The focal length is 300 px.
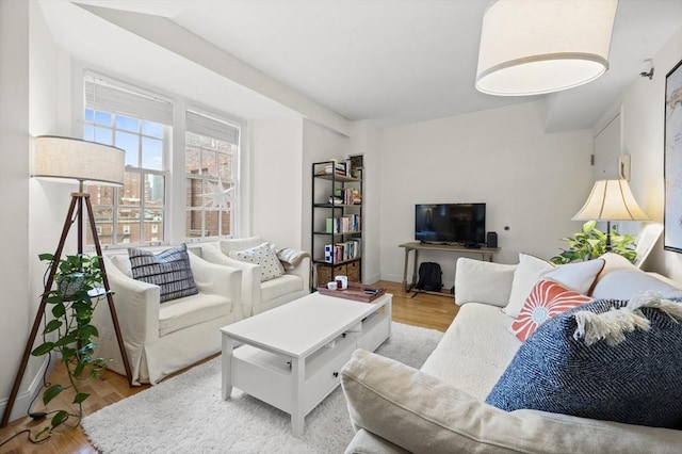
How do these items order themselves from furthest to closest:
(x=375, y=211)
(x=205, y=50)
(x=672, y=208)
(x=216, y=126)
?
(x=375, y=211)
(x=216, y=126)
(x=205, y=50)
(x=672, y=208)

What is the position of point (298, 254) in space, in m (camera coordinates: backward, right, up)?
(-3.38, -0.48, -0.31)

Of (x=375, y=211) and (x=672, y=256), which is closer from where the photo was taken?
(x=672, y=256)

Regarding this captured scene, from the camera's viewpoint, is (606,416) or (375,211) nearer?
(606,416)

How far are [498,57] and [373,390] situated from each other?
1147mm

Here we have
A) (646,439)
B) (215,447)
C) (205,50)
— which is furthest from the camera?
(205,50)

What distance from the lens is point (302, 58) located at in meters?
2.76

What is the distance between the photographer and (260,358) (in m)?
1.65

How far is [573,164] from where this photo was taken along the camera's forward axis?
3.68 metres

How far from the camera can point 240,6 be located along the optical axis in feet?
6.81

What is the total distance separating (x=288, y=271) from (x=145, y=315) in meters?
1.69

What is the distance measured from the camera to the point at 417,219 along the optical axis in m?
4.39

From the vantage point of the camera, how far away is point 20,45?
1552 millimetres

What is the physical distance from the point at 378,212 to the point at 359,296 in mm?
2708

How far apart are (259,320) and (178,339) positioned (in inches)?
25.5

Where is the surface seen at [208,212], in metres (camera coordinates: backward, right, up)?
(-3.48, -1.55, 0.17)

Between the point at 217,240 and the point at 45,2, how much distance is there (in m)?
2.36

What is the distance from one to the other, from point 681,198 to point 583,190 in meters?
2.23

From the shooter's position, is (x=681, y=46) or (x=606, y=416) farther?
(x=681, y=46)

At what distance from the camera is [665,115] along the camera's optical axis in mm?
1883

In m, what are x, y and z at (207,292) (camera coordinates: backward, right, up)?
(-2.56, -1.15, -0.57)

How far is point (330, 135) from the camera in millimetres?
4289

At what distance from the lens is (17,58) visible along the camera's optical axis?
60.5 inches
